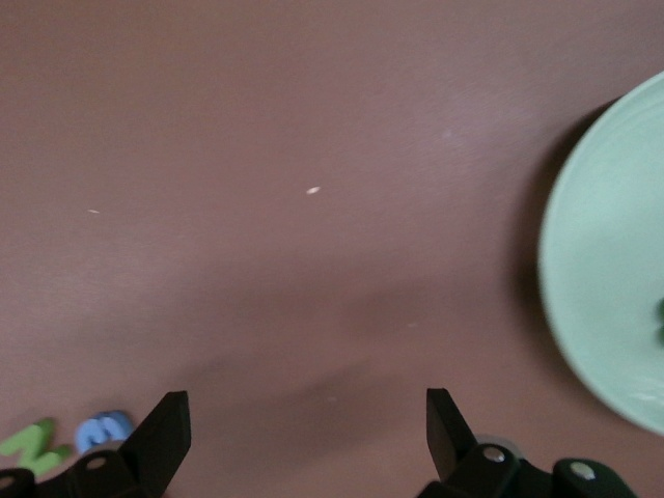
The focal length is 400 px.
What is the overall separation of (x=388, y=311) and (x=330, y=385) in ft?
0.187

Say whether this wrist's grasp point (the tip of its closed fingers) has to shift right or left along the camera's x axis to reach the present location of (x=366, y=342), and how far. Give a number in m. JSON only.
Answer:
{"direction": "right", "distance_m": 0.030}

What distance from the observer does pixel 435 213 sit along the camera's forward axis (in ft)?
0.752

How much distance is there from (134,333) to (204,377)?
0.051 m

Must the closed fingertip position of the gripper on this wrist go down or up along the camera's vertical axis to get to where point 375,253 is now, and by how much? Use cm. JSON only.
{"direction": "up", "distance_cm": 5.8}

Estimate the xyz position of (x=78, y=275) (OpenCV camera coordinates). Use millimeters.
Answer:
(-157, 15, 245)

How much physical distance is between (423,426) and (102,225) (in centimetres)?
22.9

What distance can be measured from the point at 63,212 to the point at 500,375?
0.916 feet

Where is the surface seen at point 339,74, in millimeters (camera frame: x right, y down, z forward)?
(3, -100, 227)

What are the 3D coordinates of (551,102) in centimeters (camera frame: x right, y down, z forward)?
(12.0, -8.2, 22.1)

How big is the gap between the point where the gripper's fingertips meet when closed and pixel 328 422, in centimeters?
9.1

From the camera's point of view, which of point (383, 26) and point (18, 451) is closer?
point (383, 26)

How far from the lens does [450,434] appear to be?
4.54 inches

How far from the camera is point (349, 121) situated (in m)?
0.228

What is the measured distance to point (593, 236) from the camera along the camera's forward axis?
0.221m

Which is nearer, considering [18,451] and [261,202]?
[261,202]

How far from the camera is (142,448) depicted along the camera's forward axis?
113mm

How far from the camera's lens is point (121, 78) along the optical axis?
234mm

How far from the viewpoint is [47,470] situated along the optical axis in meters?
0.250

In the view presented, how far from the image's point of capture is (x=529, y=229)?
8.91 inches

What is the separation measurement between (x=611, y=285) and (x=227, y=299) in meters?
0.220

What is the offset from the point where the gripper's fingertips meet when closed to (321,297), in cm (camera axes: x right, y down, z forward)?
(0.3, -3.2, 7.3)

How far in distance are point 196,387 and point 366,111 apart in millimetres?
194

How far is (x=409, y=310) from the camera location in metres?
0.235

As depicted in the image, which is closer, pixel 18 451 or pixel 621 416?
pixel 621 416
